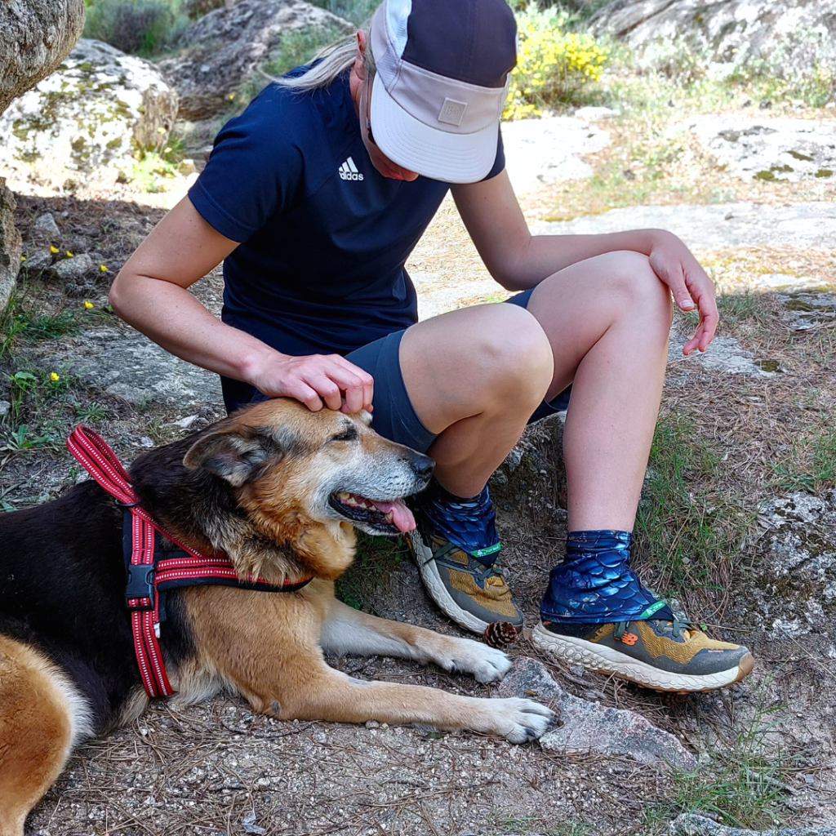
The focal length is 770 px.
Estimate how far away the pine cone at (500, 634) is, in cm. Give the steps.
Edge pixels: (482, 634), (517, 634)
Physical size ≈ 13.2 cm
Size in pixels = 517 - 482 = 35 px
Distance = focal length * physical size / size in pixels = 770 * 13.2 / 35 = 290.4 cm
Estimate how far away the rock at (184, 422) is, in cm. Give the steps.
Edge pixels: (174, 423), (199, 416)
Physical size ≈ 12.8 cm
Size in pixels = sqrt((199 - 174)^2 + (423 - 416)^2) = 26 px
Distance = focal length * physical size / size in pixels = 770 * 12.8 / 26 = 379.1 cm
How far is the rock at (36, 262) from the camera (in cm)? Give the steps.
Edge pixels: (25, 272), (50, 251)
Physical size ≈ 20.3 cm
Size in pixels = sqrt((50 - 25)^2 + (272 - 251)^2) = 33 px
Distance = focal length * physical size / size in pixels = 770 * 20.3 / 33 = 473.7 cm
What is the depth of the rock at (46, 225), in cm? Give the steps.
Edge pixels: (43, 214), (55, 239)
Physical size ≈ 19.3 cm
Size in pixels = sqrt((55 - 43)^2 + (239 - 214)^2) = 28 px
Distance = focal length * physical size / size in pixels = 770 * 19.3 / 28 = 530.8 cm
